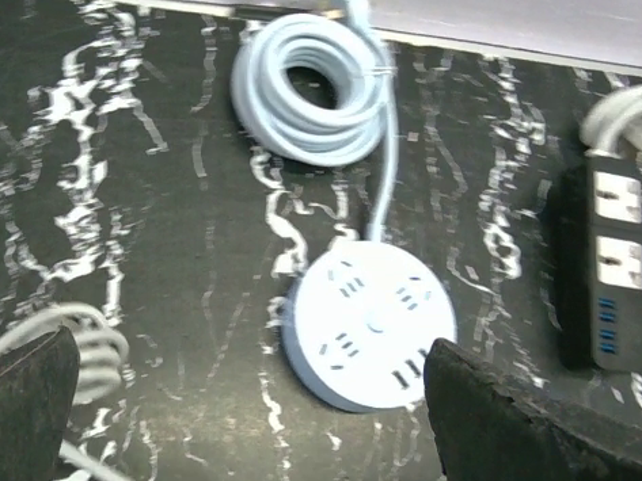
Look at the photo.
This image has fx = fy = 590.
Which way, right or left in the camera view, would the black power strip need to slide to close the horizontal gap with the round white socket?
left
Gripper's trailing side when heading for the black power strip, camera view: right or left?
left
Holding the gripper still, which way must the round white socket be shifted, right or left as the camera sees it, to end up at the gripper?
left
